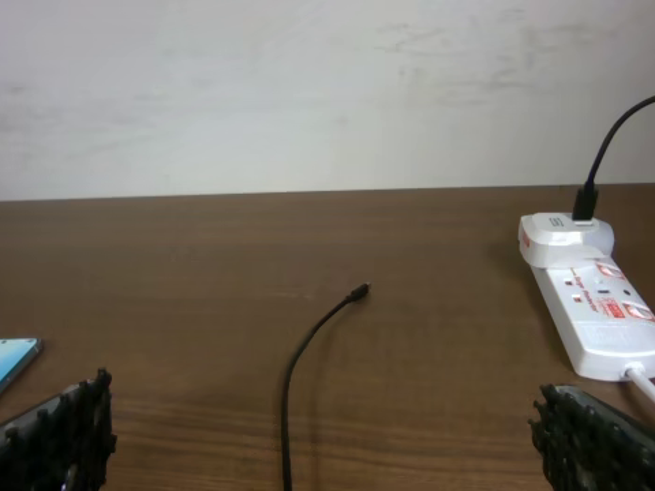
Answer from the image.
If you measured from the camera, would the surface at (165, 107) or the surface at (497, 403) be closer?
(a) the surface at (165, 107)
(b) the surface at (497, 403)
Answer: (b)
Please report the distance between the lens and the surface at (434, 44).
(a) 107.2 cm
(b) 454.3 cm
(c) 220.7 cm
(d) 52.1 cm
Answer: (d)
What is the depth value of the surface at (206, 212)?
(a) 60.9 cm
(b) 106.6 cm
Answer: (a)
Give me the range from the camera to the surface at (461, 318).
(a) 26.6 cm
(b) 37.4 cm
Answer: (b)
what depth is the surface at (123, 319) at
(a) 90.6 cm
(b) 18.8 cm
(c) 198.6 cm
(d) 41.3 cm
Answer: (d)
please estimate depth for the surface at (98, 225)
(a) 60.0 cm
(b) 91.0 cm
(c) 39.5 cm
Answer: (a)
How far is it from the surface at (497, 403) over to the surface at (98, 225)?
(a) 53.9 cm
(b) 35.6 cm
Answer: (a)
Can you estimate how far the surface at (123, 319) is from the surface at (461, 318)?
(a) 30.7 cm
(b) 17.1 cm
(c) 98.8 cm
(d) 55.1 cm
Answer: (a)
